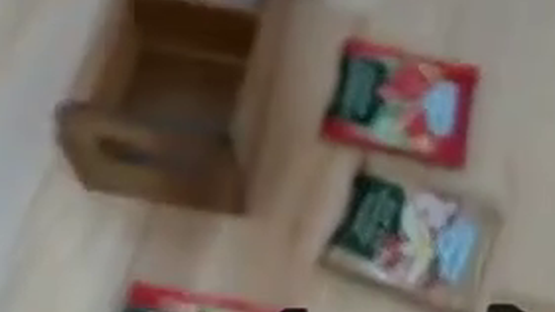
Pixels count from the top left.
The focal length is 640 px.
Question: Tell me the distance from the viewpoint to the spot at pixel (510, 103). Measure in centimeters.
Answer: 34.0 centimeters

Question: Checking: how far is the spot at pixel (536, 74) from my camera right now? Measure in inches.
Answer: 13.8 inches

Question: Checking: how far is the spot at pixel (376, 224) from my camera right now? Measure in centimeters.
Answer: 30.3 centimeters

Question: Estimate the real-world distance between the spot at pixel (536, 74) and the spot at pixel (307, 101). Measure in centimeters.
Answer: 13.0 centimeters

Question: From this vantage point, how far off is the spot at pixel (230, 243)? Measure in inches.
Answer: 11.8 inches

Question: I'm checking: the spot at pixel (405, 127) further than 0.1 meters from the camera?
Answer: Yes

